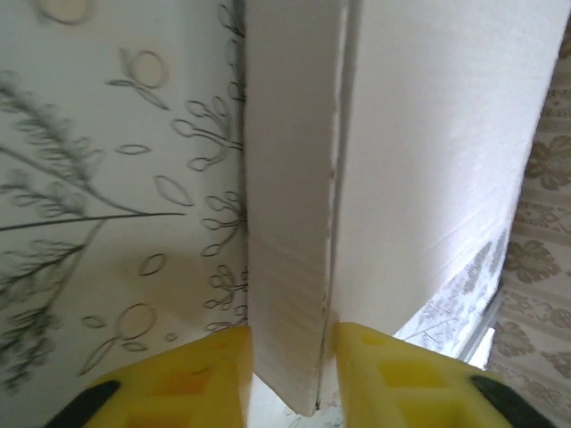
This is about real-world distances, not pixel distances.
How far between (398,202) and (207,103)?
6.2 cm

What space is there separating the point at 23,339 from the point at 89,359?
1.4cm

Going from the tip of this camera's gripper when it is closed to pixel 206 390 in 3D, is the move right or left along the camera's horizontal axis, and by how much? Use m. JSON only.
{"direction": "left", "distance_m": 0.016}

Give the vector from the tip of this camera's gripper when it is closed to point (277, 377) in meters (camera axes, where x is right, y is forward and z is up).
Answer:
(-0.005, 0.010, -0.014)

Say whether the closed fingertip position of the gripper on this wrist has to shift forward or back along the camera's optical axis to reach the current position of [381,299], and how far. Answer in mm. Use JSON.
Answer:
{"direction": "forward", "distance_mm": 23}

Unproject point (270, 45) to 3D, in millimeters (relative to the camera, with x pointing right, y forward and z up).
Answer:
(-4, 74, 36)

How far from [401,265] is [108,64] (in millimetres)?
107

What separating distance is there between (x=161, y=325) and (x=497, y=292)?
0.535m

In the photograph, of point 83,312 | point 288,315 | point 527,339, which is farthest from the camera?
point 527,339

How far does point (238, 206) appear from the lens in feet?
0.308

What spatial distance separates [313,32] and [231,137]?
0.104ft

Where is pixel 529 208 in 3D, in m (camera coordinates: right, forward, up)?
(0.315, 0.450, 0.008)

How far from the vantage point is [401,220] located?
11.2cm

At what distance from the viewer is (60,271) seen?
6.5 centimetres

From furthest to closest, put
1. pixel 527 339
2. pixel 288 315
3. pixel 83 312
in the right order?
1. pixel 527 339
2. pixel 288 315
3. pixel 83 312

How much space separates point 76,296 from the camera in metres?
0.069

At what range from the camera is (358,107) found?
2.87 inches

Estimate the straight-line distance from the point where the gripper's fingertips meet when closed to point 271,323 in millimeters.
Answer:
9

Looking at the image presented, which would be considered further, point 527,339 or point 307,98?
point 527,339

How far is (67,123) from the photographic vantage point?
60mm

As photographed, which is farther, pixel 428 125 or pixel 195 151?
pixel 428 125

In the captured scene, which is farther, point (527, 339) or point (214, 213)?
point (527, 339)

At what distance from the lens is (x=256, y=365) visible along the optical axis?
10.9 centimetres

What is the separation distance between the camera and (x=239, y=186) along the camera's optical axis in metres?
0.093

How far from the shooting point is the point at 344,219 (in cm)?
8.1

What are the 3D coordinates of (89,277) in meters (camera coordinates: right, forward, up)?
(-0.040, 0.070, -0.013)
